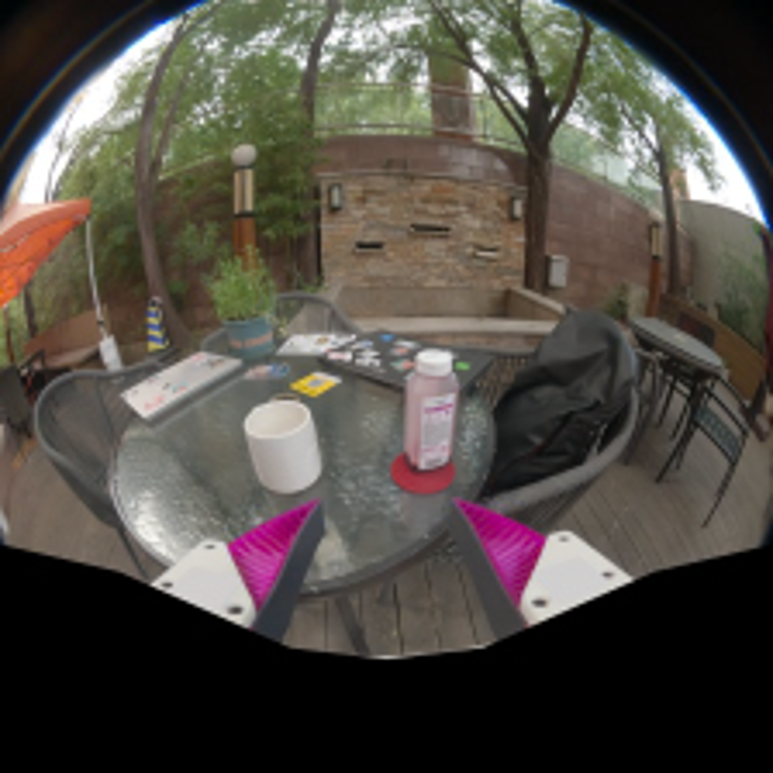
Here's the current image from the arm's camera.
(1) Determine the physical width of the translucent plastic bottle.
Solution: Around 6.5 centimeters
(2) depth from camera for the potted plant at pixel 243,295
Solution: Around 69.4 centimeters
(3) What's the depth of the translucent plastic bottle in this frame?
Solution: Around 35.5 centimeters
